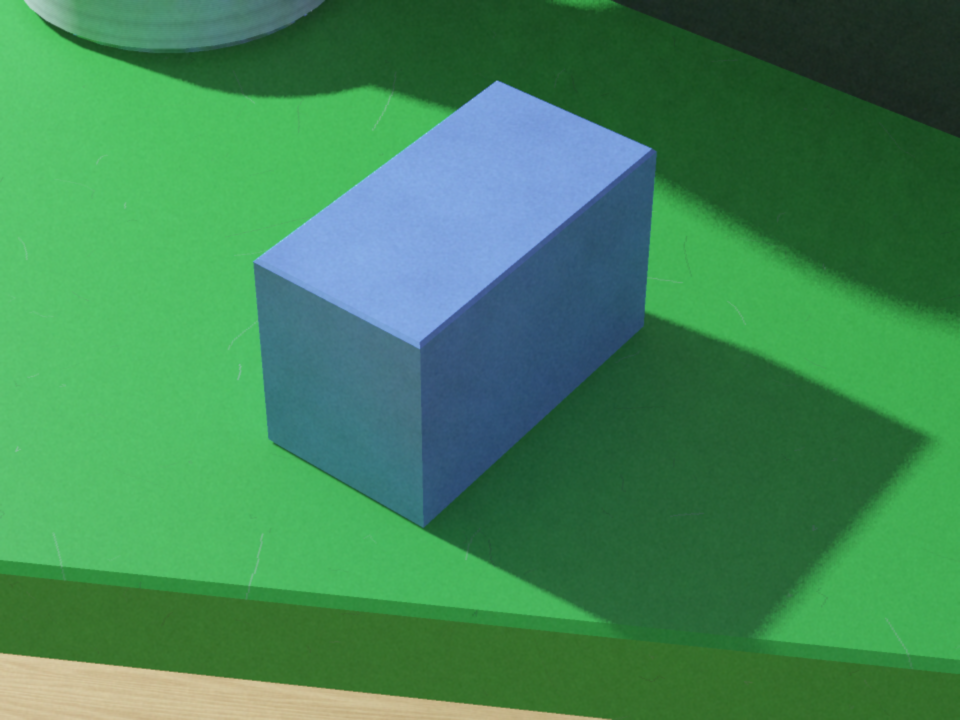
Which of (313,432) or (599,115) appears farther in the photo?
(599,115)

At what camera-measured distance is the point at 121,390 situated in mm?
477

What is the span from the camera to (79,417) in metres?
0.47

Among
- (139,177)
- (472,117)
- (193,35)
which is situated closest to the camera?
(472,117)

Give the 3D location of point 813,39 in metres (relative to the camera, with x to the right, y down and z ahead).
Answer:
(0.089, -0.085, 0.563)

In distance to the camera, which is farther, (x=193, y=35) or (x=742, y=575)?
(x=193, y=35)

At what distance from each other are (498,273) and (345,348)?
0.113 ft

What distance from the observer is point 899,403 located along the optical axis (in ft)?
1.56

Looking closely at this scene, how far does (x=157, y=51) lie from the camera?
577 mm

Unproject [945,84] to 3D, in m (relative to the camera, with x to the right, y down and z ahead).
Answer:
(0.120, -0.071, 0.545)

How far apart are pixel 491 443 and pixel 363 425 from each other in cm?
3.1

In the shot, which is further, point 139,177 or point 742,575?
point 139,177

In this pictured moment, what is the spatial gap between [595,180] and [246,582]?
0.11 meters

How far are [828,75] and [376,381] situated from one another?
0.20 meters

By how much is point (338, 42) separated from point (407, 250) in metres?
0.17

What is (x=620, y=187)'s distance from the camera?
45.3cm

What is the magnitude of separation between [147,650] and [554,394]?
0.343 ft

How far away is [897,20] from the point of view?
54.3 cm

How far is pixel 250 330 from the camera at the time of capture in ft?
1.62

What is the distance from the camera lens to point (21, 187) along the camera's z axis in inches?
21.00

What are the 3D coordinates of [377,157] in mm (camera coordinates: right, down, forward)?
(-26, -52, 544)

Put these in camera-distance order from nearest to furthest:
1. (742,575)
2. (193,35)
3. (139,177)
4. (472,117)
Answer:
(742,575) → (472,117) → (139,177) → (193,35)

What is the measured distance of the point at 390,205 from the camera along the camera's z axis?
444mm
